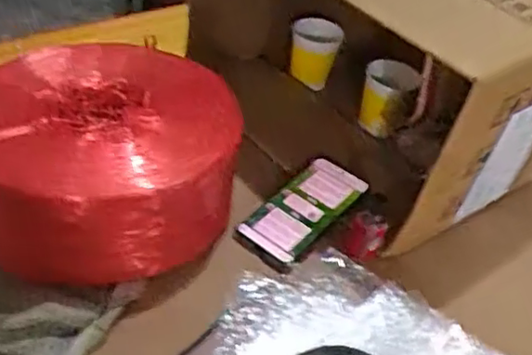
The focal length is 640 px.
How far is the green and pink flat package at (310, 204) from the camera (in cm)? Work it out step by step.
Edge pixels: (260, 249), (342, 168)
Actual size ≈ 13.0 cm
Size in pixels = √((342 − 260)² + (249 − 168)²) = 115 px
Depth = focal length × actual size / size in pixels = 640 × 13.0 / 115 = 72.3 cm
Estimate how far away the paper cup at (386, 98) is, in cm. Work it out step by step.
Edge pixels: (394, 60), (382, 138)
Actual size ≈ 10.3 cm
Size in pixels = √((394 − 382)² + (138 − 60)²) = 79 px
Depth = focal length × actual size / size in pixels = 640 × 10.3 / 79 = 83.4 cm
